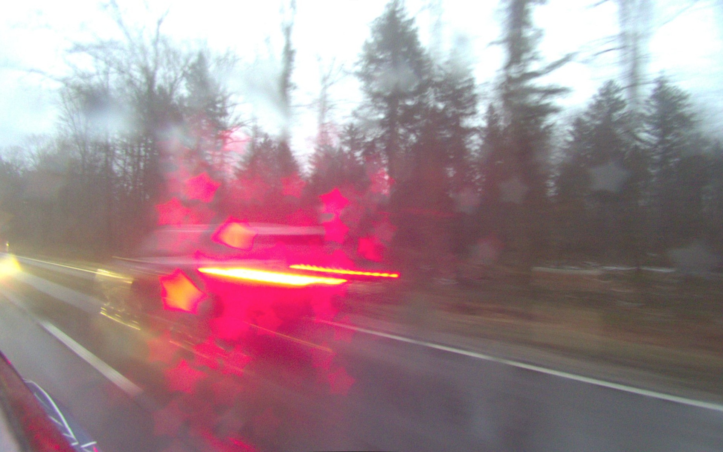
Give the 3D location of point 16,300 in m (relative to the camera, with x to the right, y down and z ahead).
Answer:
(-7.78, 1.68, 8.61)

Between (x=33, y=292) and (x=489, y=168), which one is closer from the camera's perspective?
(x=33, y=292)

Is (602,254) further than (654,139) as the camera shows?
No

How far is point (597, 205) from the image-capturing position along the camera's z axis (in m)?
11.3

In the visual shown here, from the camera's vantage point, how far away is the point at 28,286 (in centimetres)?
1111

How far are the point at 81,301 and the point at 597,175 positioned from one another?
13.8 metres

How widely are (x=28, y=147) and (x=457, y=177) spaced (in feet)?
312

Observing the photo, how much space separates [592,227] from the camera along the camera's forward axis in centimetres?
1227

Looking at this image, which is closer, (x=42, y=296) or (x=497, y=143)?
(x=42, y=296)

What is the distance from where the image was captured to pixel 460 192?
16141mm

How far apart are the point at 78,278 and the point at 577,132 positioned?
724 inches

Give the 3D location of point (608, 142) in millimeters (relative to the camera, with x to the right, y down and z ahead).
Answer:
(9277, -2923, 13792)

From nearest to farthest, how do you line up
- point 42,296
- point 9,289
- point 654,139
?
point 42,296, point 9,289, point 654,139

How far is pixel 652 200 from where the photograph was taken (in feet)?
35.0

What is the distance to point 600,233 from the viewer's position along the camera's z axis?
35.2ft

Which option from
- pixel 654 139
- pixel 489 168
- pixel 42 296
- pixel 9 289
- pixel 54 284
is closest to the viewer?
pixel 42 296

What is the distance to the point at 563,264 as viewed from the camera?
4879 millimetres

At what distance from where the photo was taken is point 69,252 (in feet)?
124

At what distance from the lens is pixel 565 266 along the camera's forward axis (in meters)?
4.90

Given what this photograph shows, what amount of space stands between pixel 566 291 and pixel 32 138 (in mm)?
100863

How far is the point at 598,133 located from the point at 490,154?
4432 mm

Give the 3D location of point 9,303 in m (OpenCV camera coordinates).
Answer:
(-7.58, 1.68, 8.24)

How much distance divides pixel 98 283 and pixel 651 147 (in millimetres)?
19245
